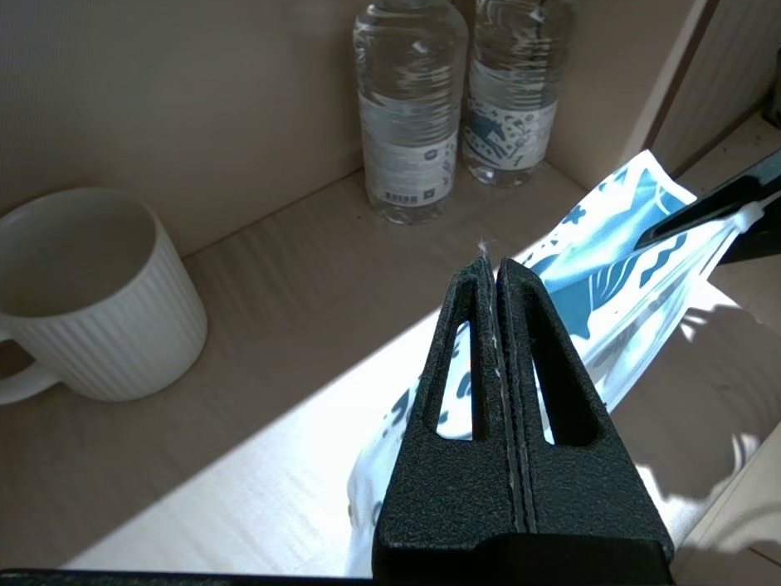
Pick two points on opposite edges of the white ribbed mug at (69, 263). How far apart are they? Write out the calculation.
Actual size ≈ 11.4 cm
Edge pixels: (67, 190), (74, 391)
Size in pixels = √((74 − 67)² + (391 − 190)²) = 201 px
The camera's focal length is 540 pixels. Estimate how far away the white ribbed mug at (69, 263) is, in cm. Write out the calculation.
Depth = focal length × actual size ÷ size in pixels = 540 × 11.4 ÷ 201 = 30.6 cm
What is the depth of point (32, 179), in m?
0.295
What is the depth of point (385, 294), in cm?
38.9
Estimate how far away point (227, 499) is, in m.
0.299
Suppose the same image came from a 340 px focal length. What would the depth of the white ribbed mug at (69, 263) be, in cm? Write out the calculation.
Depth = focal length × actual size ÷ size in pixels = 340 × 11.4 ÷ 201 = 19.3 cm
